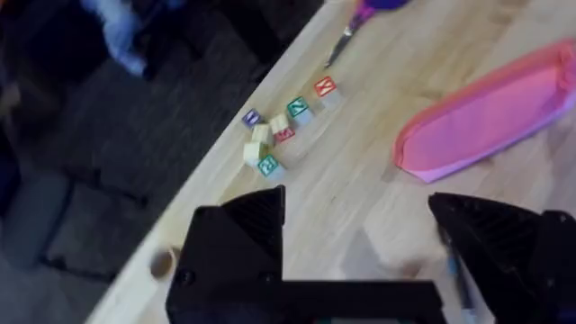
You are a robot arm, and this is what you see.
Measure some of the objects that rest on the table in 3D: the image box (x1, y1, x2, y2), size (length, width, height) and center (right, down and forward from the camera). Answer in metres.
wooden letter block: [257, 155, 285, 180]; [0.032, 0.029, 0.033]; [-0.023, 0.013, 0.532] m
wooden letter block: [314, 76, 342, 108]; [0.033, 0.031, 0.032]; [0.067, -0.112, 0.537] m
wooden letter block: [287, 96, 313, 127]; [0.033, 0.031, 0.032]; [0.023, -0.081, 0.547] m
wooden letter block: [270, 113, 295, 142]; [0.032, 0.031, 0.032]; [-0.007, -0.055, 0.552] m
wooden letter block: [252, 124, 274, 146]; [0.033, 0.032, 0.033]; [-0.038, -0.042, 0.561] m

